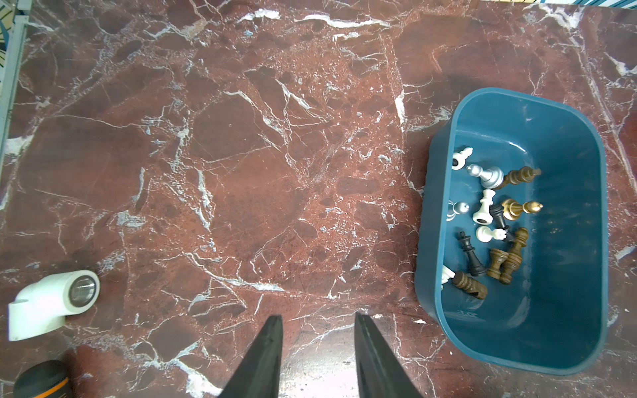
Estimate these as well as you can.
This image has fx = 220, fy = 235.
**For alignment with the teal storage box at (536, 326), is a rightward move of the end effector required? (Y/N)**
Y.

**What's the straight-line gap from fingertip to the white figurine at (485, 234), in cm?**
26.3cm.

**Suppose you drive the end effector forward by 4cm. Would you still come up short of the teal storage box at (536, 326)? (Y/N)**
Y.

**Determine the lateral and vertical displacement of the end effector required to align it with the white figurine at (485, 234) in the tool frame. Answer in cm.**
Right: 20.0cm, down: 6.8cm.

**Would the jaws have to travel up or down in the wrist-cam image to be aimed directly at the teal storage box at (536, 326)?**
Down.

